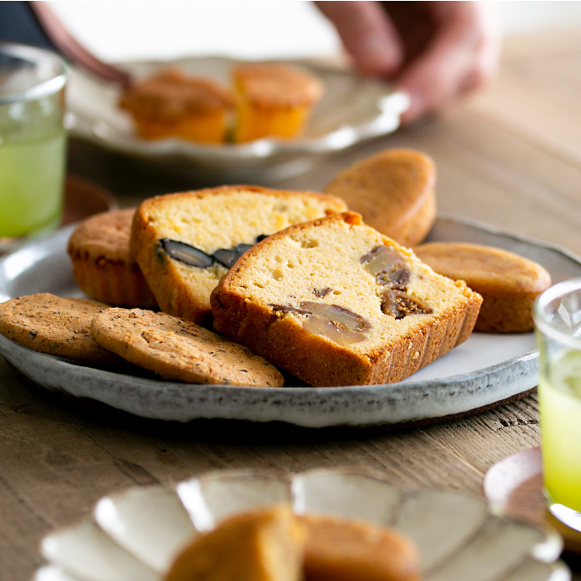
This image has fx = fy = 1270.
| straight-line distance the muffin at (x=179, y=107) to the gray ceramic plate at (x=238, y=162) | 5 cm |
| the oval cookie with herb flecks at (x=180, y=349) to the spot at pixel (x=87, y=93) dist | 26 cm |
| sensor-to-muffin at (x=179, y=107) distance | 57 cm |
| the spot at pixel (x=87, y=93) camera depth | 60 cm |
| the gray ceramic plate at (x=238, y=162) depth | 53 cm |
